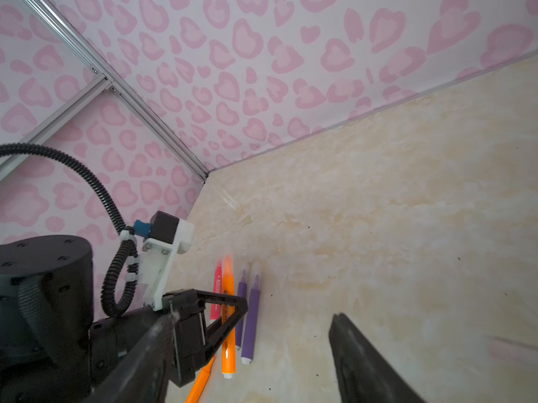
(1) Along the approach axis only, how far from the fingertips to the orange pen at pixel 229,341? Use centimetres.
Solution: The along-axis distance from the fingertips to the orange pen at pixel 229,341 works out to 10.3 cm.
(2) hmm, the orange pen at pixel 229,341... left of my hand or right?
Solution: To center on the orange pen at pixel 229,341, the arm must translate left.
